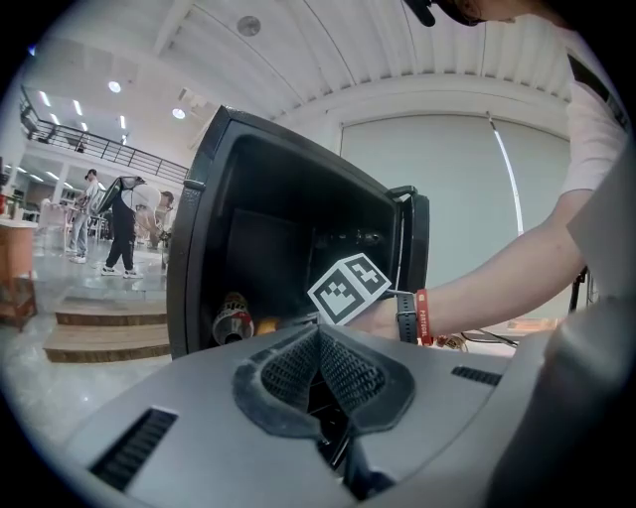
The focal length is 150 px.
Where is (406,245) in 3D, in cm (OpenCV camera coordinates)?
(18.5, -1.3, 28.4)

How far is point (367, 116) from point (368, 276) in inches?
87.00

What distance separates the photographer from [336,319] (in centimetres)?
16.9

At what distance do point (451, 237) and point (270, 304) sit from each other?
4.676 feet

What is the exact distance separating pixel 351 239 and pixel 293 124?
2.42 metres

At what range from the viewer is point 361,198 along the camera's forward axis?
28.4 cm

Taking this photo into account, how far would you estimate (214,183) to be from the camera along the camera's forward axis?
130 millimetres

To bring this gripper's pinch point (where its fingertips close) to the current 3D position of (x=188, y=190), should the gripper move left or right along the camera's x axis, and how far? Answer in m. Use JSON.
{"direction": "left", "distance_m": 0.136}

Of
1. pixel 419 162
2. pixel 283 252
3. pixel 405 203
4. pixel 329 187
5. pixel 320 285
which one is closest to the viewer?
pixel 320 285

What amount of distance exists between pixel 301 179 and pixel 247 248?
300 millimetres

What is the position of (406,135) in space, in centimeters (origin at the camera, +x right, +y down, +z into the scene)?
(97.5, -127.3, 124.8)

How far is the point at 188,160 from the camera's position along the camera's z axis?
15.692 ft

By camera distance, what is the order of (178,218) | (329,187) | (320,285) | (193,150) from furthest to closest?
(193,150)
(329,187)
(320,285)
(178,218)

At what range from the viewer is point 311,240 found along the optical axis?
564 mm

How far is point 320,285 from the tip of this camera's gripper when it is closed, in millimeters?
79

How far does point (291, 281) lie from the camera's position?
20.75 inches

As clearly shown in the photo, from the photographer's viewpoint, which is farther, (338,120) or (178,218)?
(338,120)

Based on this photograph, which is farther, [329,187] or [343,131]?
[343,131]

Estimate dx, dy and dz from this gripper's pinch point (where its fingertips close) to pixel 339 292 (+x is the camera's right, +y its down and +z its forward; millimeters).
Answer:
(18, -6, 62)

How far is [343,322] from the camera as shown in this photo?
0.16 metres

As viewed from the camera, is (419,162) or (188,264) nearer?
(188,264)

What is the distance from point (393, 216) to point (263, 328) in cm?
37.5

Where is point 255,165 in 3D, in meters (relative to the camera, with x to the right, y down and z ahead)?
(-0.093, -0.133, 0.202)

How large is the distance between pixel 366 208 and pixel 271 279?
0.36 meters

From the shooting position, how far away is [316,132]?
5.168 feet

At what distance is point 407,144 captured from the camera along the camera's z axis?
4.077ft

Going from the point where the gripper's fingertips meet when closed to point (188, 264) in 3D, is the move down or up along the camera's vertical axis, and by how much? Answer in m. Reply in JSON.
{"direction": "up", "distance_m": 0.041}
